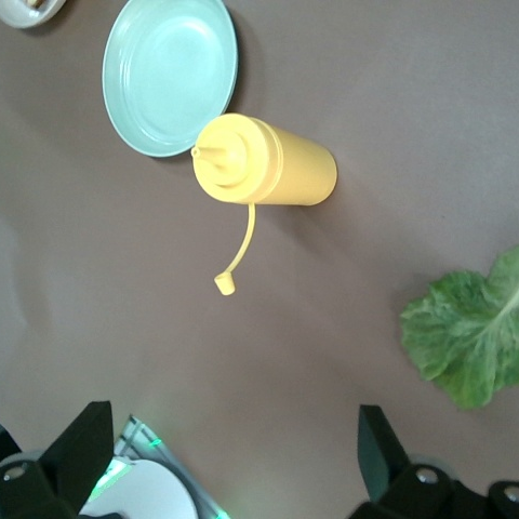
The left-right offset of the yellow squeeze bottle with respect to the end effector is 0.1 centimeters right.
Horizontally, the lettuce leaf is offset from the gripper to the right.
Along the tool axis, the yellow squeeze bottle sits beyond the tool tip by 13.6 centimeters.
The forward distance from the fingertips along the gripper's pointing direction to the lettuce leaf is 19.9 centimeters.
